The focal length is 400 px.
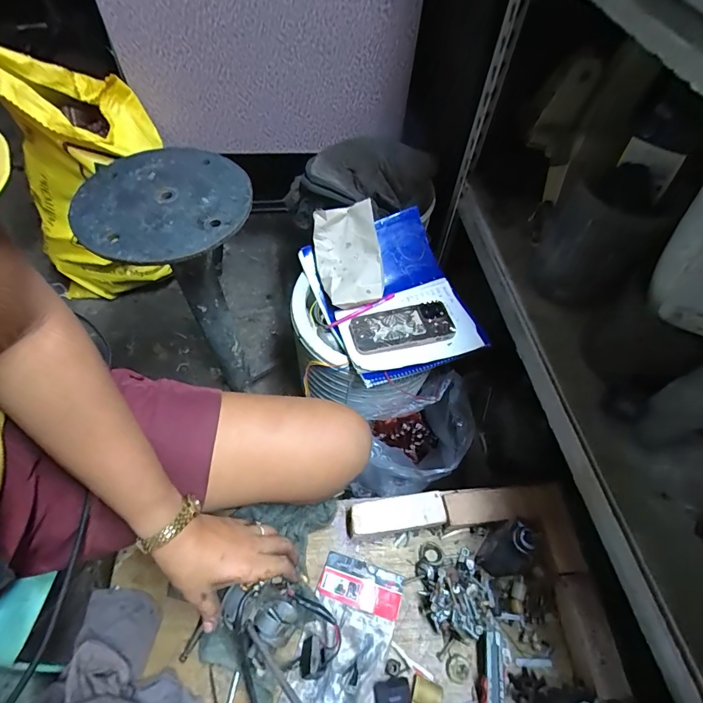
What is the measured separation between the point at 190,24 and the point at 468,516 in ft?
3.040

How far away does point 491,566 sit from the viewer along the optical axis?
50.1 cm

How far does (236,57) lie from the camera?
2.474 ft

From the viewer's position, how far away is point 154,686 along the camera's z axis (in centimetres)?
41.4

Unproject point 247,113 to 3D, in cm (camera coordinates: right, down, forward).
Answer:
(-22.3, -51.2, 85.4)

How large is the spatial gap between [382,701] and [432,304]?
1.752 feet

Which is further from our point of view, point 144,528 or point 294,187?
point 294,187

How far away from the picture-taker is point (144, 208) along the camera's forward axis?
48.6cm

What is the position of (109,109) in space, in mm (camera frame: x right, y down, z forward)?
(-472, -472, 775)

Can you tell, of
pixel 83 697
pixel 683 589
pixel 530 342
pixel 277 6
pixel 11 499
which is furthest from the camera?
pixel 277 6

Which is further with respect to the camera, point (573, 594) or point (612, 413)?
point (612, 413)

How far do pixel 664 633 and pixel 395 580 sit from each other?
0.287 meters

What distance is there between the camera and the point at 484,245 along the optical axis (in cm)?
71.9

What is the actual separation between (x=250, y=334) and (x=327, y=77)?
24.69 inches

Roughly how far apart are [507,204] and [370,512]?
58.3 centimetres

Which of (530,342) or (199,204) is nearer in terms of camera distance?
(199,204)

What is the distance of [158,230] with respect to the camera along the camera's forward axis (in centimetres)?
47.3

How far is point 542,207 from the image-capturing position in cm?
66.9

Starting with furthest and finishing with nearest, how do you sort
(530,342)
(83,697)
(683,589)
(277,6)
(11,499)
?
(277,6), (530,342), (683,589), (83,697), (11,499)

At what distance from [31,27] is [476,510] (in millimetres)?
2483

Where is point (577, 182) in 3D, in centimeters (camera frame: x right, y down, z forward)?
(35.3, -26.5, 62.0)

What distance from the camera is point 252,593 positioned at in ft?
1.329

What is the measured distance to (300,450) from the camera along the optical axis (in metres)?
0.423
